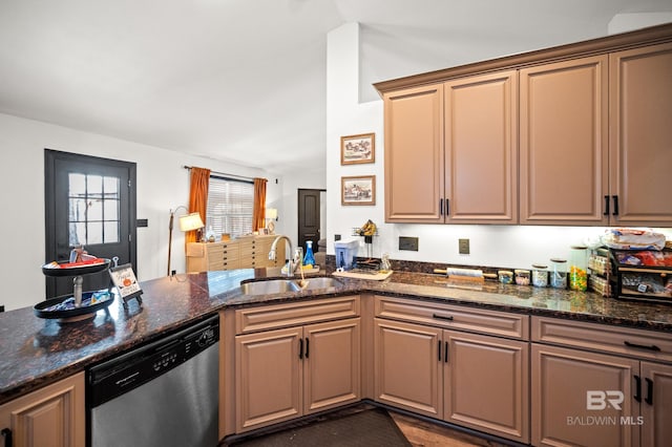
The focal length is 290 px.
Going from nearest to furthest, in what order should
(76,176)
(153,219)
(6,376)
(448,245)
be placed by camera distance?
(6,376) → (448,245) → (76,176) → (153,219)

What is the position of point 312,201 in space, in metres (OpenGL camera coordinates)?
(-0.66, 0.60, -7.97)

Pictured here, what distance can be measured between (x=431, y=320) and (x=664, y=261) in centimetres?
132

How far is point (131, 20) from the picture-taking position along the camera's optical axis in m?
2.17

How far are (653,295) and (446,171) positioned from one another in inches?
53.0

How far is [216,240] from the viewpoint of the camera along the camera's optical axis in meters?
5.74

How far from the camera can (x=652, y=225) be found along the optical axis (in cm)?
164

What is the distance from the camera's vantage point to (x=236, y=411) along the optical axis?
1717 mm

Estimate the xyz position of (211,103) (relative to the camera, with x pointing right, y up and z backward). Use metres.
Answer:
(-1.55, 1.50, -3.58)

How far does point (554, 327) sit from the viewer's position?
1.55 meters

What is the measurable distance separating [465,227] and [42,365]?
2.46 metres

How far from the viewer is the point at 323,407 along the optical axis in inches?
75.5

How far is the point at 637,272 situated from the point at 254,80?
3692 millimetres

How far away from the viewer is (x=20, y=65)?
2346 mm

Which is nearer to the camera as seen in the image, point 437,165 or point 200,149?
point 437,165

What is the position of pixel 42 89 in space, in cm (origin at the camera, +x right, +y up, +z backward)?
(-273, 125, -267)

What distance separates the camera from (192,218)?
196 inches

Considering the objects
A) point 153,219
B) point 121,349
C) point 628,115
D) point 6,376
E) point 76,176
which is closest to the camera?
point 6,376

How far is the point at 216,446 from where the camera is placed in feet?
5.42

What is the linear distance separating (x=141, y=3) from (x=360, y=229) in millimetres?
2368

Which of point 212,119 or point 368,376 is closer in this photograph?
point 368,376

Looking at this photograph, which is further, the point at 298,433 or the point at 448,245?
the point at 448,245

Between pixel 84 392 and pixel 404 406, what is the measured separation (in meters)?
1.74
